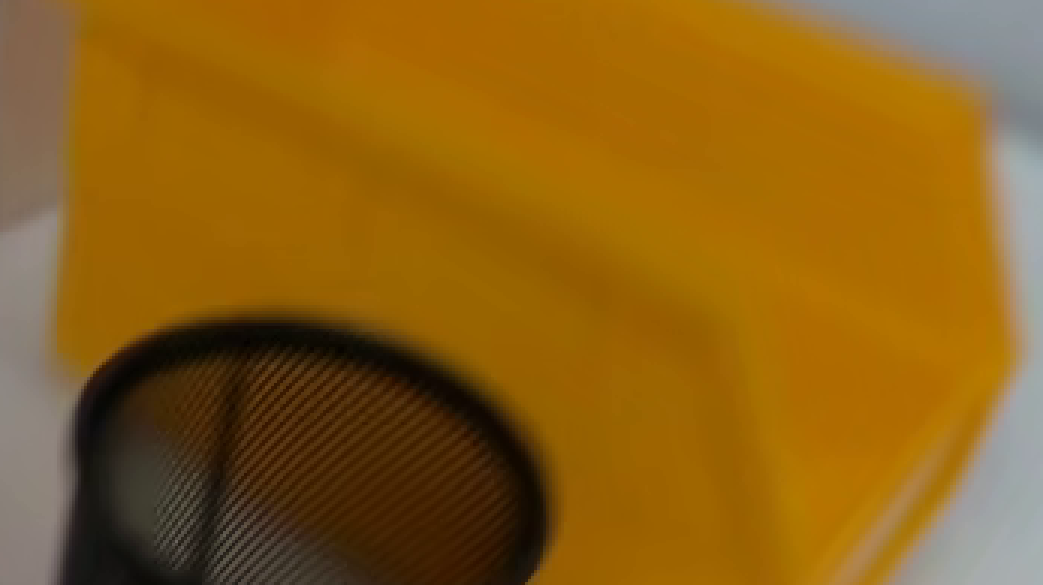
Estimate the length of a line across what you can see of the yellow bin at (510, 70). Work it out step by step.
Physical size: about 23.9 cm
Opposite edges: (75, 91), (960, 469)
Size in the image = sqrt((960 - 75)^2 + (469 - 91)^2) = 962 px
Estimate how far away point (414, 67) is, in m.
0.531
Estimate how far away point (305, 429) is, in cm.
35.7
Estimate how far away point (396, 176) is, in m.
0.391
